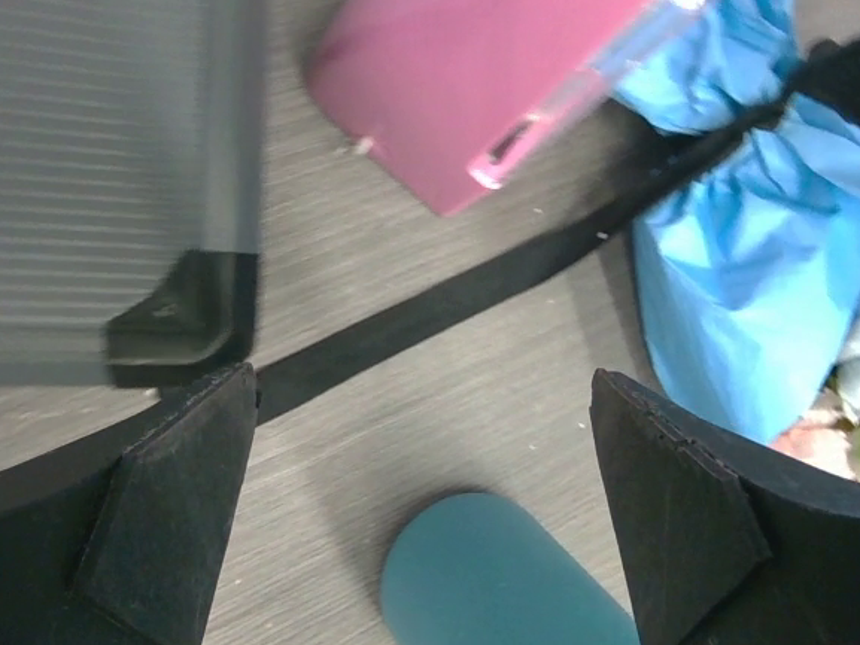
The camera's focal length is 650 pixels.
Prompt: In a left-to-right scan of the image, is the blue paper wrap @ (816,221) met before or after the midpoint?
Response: After

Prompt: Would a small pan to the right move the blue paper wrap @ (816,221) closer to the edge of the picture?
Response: No

